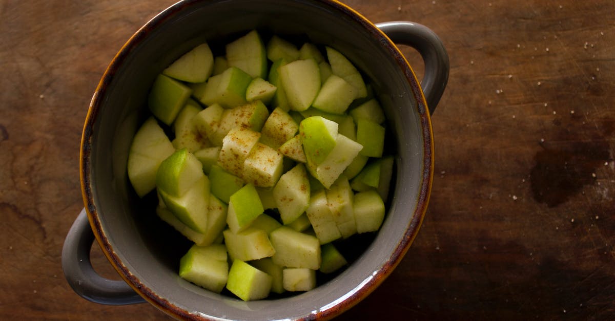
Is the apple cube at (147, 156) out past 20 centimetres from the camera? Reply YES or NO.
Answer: YES
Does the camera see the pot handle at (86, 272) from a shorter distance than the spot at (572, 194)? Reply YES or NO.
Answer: YES
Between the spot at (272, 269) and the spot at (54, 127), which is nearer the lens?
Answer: The spot at (272, 269) is in front.
